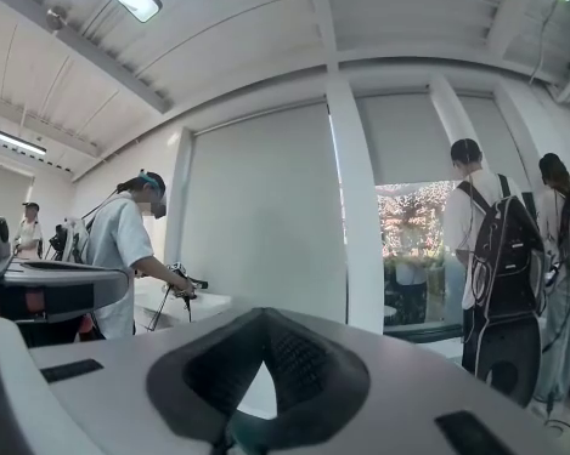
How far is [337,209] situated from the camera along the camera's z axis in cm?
132.6

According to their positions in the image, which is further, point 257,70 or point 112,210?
point 257,70

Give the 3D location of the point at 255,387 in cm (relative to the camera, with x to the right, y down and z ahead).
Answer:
(-12.9, 81.3, 75.7)

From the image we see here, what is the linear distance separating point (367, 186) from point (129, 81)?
2.35 meters

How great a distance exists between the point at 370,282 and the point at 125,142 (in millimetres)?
3118

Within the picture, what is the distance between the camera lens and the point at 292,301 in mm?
1294

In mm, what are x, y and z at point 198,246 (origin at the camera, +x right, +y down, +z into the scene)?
(-782, 184, 1558)

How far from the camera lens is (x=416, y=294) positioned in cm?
121.6

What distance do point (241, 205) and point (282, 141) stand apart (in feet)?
2.24

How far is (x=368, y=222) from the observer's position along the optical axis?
44.71 inches

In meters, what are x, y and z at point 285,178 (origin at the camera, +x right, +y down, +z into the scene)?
(0.003, -0.396, 1.461)

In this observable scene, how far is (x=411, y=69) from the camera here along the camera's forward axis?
112.2 cm

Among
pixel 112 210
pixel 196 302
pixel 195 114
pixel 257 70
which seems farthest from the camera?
pixel 195 114

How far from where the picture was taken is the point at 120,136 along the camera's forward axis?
182.7 cm

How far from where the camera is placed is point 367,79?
126.8 cm

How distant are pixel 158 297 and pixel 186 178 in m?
1.21

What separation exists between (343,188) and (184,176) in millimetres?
1562

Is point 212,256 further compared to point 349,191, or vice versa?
point 212,256

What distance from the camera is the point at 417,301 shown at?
3.966 ft

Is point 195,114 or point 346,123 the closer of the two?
point 346,123

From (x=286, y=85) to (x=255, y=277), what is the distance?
1694mm

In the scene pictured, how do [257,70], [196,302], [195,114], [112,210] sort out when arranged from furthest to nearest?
[195,114] → [257,70] → [196,302] → [112,210]

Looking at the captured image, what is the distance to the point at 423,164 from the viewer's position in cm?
120.2
